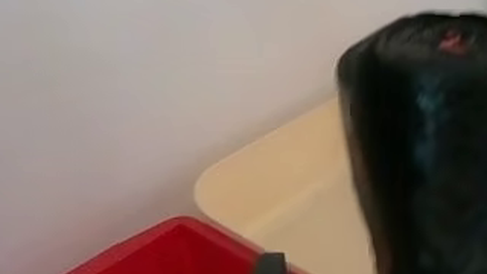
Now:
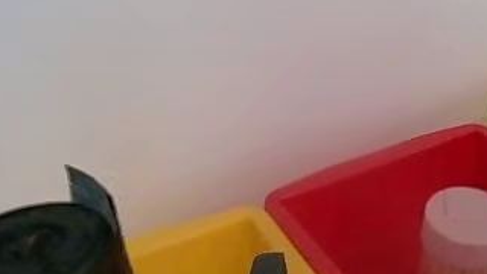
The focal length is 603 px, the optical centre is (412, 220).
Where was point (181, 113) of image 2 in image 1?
out of view
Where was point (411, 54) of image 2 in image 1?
[95, 157]
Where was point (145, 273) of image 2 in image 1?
out of view
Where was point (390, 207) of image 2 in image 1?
out of view
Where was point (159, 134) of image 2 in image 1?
out of view
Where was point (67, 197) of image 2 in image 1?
out of view
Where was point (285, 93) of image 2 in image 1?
out of view
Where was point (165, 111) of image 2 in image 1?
out of view
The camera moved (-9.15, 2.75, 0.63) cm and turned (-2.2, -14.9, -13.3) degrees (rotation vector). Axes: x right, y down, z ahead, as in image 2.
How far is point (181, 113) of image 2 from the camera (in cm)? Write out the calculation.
In image 1: out of view, so can't triangulate
Depth by eye ≈ 37.0 cm
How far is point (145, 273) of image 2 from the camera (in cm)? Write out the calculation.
In image 1: out of view, so can't triangulate
Depth by eye ≈ 32.2 cm
